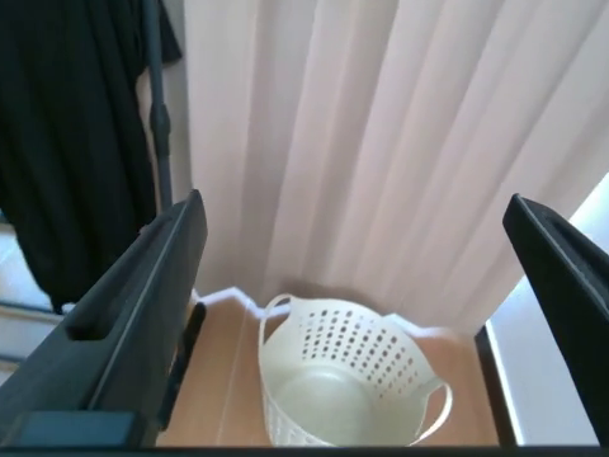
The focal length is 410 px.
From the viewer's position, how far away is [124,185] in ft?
2.66

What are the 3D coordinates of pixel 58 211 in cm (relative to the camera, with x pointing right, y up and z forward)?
(-43.6, 3.1, 74.6)

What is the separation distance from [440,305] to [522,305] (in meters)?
0.25

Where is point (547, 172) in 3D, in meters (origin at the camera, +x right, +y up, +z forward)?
(0.592, 0.138, 0.959)

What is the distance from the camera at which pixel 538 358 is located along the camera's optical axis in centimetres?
114.0

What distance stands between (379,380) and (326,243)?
41.0 centimetres

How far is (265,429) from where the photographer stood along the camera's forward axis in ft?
3.64

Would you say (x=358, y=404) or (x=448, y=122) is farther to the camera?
(x=358, y=404)

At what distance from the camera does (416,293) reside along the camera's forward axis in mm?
1338

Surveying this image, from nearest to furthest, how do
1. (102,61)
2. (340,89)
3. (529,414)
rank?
(102,61), (340,89), (529,414)

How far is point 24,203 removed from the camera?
71.5 centimetres

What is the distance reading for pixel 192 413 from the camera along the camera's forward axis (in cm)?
110.6

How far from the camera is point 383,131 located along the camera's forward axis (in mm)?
917

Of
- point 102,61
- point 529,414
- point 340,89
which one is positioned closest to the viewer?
point 102,61

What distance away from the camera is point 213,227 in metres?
1.18

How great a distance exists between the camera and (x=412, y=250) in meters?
1.19

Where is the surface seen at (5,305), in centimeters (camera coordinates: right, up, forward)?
(-87.1, -22.4, 122.7)

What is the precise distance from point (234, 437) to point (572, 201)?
106.8 cm

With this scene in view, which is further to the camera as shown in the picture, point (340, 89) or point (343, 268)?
point (343, 268)

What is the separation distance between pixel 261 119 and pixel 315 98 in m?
0.14

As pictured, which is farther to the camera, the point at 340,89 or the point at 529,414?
the point at 529,414

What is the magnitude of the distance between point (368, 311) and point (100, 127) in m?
0.76

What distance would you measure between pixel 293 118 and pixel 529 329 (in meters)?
0.94
